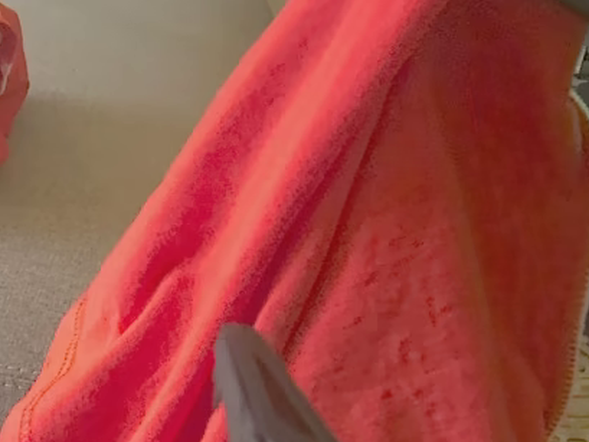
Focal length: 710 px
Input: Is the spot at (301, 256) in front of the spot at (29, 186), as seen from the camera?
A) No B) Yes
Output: B
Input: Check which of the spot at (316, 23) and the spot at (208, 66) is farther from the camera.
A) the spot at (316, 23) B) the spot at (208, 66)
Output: B
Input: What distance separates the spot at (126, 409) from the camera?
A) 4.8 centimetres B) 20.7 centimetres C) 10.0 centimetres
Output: B
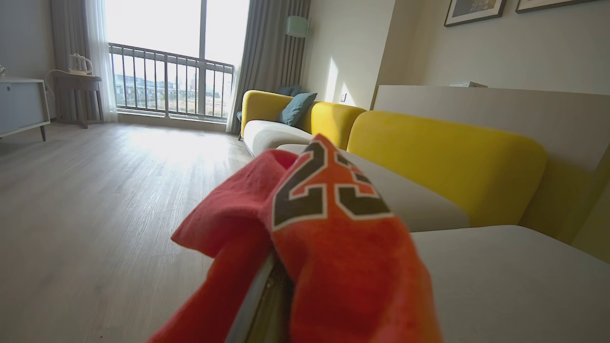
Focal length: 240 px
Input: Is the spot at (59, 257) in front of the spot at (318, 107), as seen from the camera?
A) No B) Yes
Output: B
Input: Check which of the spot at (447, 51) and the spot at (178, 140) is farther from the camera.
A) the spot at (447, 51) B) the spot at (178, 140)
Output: B
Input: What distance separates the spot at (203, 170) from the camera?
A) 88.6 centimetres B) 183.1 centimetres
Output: B
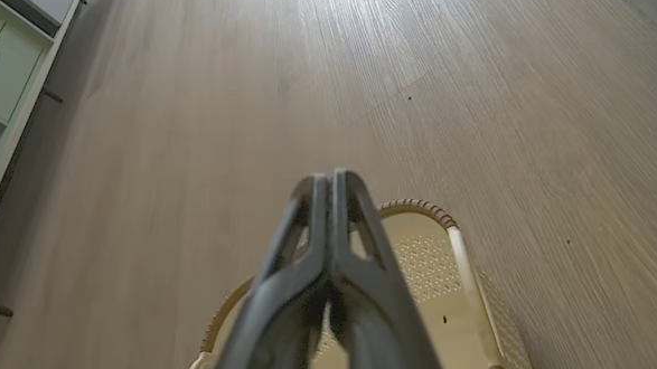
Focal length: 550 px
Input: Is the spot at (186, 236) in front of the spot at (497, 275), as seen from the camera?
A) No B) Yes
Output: A
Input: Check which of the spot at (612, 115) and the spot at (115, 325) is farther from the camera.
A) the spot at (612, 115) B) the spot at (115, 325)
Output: B
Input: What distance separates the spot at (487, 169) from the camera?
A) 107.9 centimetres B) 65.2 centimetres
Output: B
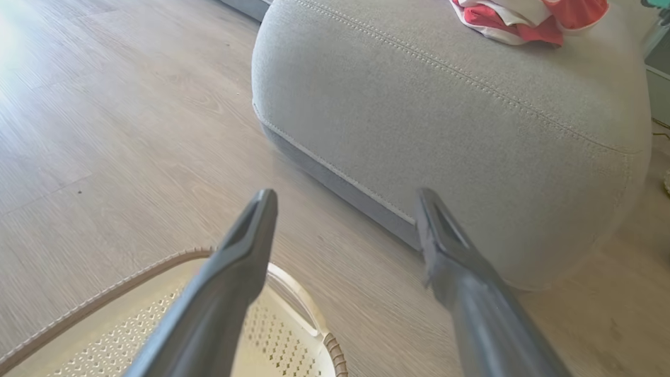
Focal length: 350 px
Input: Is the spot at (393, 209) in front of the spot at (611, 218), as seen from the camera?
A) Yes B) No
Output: B
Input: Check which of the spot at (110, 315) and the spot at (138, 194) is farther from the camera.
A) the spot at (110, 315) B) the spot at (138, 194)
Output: B
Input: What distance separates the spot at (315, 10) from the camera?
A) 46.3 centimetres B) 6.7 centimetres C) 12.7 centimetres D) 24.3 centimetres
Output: A
